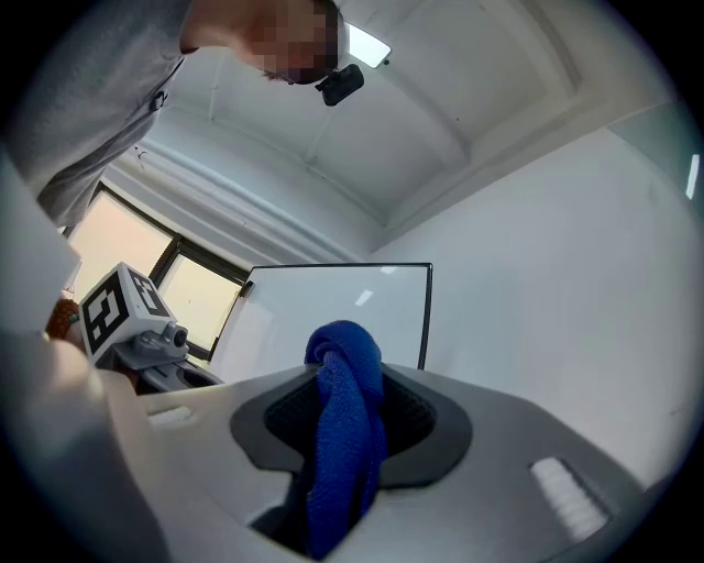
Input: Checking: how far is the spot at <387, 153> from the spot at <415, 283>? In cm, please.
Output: 180 cm
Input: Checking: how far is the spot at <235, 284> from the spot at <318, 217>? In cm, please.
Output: 117 cm
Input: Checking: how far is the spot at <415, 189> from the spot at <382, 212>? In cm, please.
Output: 59 cm
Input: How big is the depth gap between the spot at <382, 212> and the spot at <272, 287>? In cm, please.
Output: 135 cm
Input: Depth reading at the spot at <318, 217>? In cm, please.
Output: 184 cm
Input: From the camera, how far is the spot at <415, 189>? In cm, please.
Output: 194 cm
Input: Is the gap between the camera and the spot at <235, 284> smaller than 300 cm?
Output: Yes
